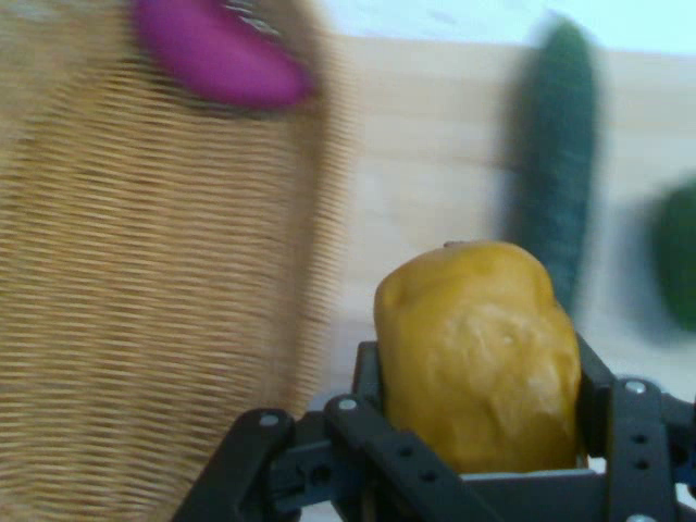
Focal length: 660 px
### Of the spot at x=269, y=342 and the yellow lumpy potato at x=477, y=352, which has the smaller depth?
the yellow lumpy potato at x=477, y=352

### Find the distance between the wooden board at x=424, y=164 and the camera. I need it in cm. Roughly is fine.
35 cm

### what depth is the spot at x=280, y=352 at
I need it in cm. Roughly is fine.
34 cm

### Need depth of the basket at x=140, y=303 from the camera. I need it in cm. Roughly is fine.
36 cm

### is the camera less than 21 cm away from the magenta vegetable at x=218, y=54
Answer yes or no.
no

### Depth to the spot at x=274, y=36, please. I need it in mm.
342 mm

